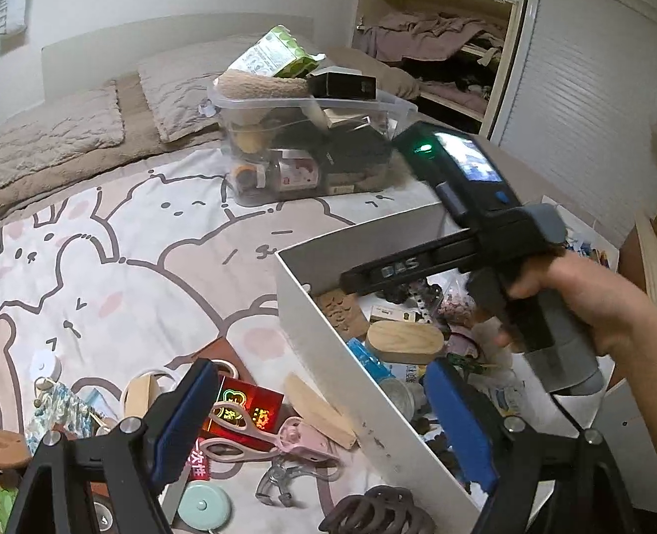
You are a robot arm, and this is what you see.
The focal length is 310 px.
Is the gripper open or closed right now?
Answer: It's open.
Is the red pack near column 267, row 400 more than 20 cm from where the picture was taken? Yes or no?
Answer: Yes
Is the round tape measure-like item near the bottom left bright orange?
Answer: No, it's pale green.
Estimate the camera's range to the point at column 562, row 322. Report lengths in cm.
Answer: 15 cm.
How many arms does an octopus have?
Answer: Eight.
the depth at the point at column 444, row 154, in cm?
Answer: 17 cm or so.
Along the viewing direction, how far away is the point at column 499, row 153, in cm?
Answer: Somewhere near 93 cm.
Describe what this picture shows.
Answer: A hand holds a black handheld device with a small screen over a white box of assorted small items on a bed with a cartoon-patterned cover, with more items scattered nearby and a full clear plastic bin behind.
